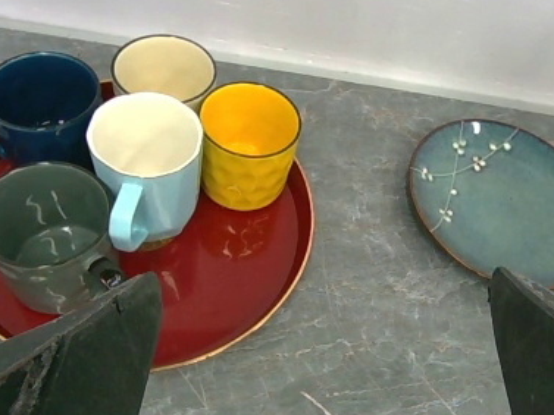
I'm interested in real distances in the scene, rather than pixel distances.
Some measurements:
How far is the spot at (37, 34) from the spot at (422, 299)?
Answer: about 49.5 cm
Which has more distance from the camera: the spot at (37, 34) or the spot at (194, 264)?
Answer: the spot at (37, 34)
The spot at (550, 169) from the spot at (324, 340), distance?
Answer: about 32.9 cm
